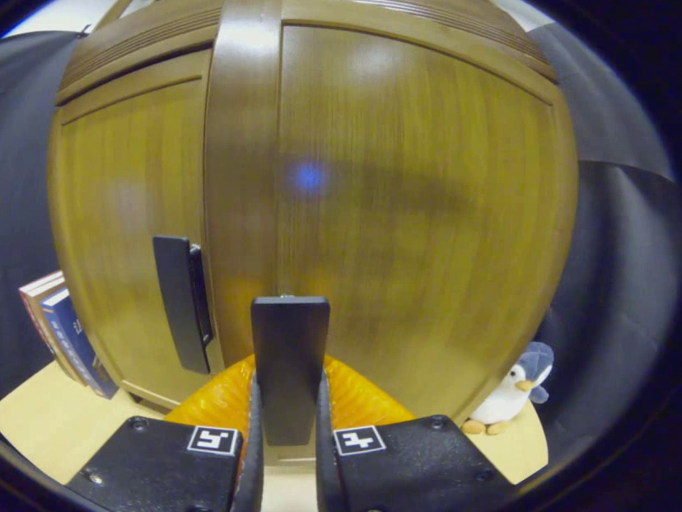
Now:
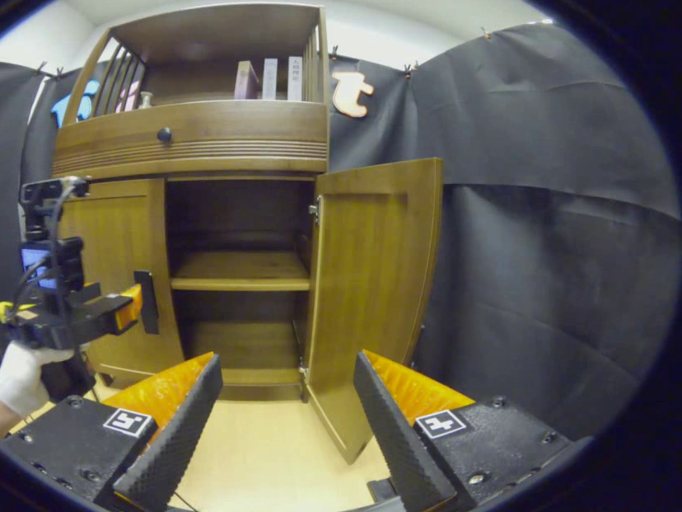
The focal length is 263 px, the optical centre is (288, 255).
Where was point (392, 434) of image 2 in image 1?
on the gripper
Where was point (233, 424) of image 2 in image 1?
hidden
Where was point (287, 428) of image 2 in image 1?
hidden
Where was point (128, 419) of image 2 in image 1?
on the gripper
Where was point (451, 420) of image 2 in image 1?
on the gripper
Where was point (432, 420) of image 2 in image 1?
on the gripper
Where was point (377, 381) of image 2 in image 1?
on the gripper
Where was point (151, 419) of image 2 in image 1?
on the gripper
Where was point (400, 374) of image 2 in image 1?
on the gripper
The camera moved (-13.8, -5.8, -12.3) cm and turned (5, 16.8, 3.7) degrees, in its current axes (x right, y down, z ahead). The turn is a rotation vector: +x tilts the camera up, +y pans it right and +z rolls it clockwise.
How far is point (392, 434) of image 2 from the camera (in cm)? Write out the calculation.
In image 1: it moves with the camera, so can't triangulate
Estimated depth ~ 7.6 cm
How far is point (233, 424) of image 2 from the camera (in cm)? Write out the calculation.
In image 1: hidden, so can't triangulate
Estimated depth ~ 45.5 cm
